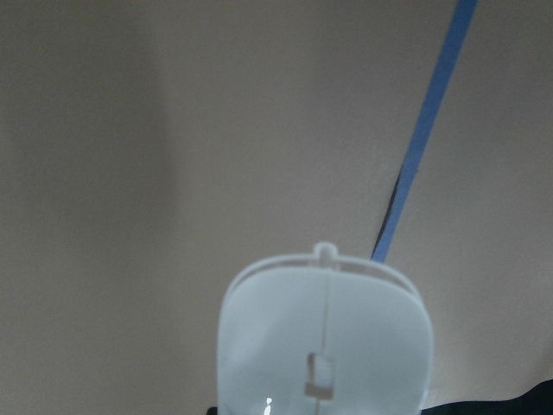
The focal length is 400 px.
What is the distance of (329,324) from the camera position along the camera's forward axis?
0.174 m

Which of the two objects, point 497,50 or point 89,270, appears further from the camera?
point 89,270

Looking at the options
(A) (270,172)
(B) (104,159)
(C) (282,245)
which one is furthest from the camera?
(C) (282,245)

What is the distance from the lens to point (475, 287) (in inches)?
11.64

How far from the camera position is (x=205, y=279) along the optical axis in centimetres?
23.3

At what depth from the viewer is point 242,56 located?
0.551 feet

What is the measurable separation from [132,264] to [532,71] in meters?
0.230

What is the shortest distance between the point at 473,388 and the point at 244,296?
0.311 metres

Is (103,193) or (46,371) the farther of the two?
(46,371)

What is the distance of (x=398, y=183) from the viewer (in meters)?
0.230

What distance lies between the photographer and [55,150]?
173mm

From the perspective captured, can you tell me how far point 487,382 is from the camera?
1.275 ft

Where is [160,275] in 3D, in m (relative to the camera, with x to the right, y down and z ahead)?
(-0.065, 0.037, 0.225)

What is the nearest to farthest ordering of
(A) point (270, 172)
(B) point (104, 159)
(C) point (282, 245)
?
(B) point (104, 159) → (A) point (270, 172) → (C) point (282, 245)

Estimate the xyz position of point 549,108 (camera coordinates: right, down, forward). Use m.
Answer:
(0.149, -0.055, 0.217)

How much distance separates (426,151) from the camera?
0.720ft

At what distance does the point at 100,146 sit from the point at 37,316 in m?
0.114

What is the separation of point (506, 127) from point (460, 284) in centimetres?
12.2

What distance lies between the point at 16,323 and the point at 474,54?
0.913ft

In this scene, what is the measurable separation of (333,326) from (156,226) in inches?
3.98

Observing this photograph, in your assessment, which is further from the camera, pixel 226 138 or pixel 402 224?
pixel 402 224

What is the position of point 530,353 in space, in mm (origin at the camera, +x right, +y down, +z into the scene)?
(240, 136, 377)

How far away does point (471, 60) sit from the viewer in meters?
0.192
